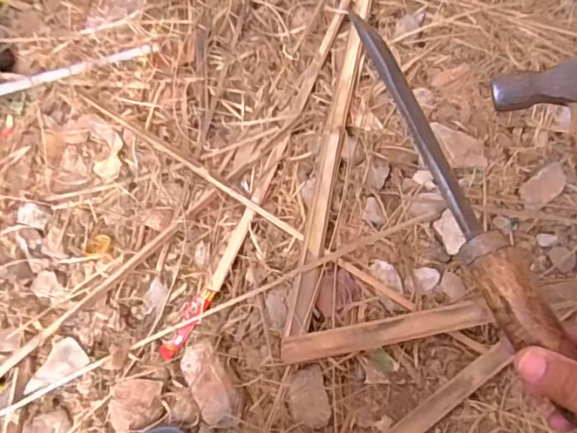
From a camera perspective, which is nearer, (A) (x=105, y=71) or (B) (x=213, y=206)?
(B) (x=213, y=206)

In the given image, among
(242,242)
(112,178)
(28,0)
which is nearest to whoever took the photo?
(242,242)

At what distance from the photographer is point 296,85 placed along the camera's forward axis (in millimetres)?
836

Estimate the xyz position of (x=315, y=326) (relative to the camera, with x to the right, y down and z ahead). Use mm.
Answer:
(40, 155, 712)

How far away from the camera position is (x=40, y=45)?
915 mm

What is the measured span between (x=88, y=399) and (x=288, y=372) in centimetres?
28.4

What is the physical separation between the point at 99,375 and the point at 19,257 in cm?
22.8

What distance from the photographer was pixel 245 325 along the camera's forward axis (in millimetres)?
712

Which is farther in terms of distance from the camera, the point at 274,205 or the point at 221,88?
the point at 221,88

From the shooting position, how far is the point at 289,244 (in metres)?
0.74

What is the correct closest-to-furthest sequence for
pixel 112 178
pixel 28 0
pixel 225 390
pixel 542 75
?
1. pixel 542 75
2. pixel 225 390
3. pixel 112 178
4. pixel 28 0

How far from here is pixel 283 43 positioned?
2.862 feet

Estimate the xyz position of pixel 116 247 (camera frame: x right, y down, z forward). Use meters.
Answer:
(-0.262, 0.047, 0.783)

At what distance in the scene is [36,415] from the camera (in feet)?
2.35

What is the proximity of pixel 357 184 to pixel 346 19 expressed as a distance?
0.33 m

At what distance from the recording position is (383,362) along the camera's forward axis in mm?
686

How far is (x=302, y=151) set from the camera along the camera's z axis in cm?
79.6

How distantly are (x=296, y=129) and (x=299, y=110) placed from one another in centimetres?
3.6

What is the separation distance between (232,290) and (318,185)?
0.20 metres

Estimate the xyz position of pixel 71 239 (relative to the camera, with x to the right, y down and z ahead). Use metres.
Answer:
(-0.332, 0.033, 0.791)

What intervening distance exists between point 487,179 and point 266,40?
1.494 feet

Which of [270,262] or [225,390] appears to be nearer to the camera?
[225,390]

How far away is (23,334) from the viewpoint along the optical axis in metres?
0.75
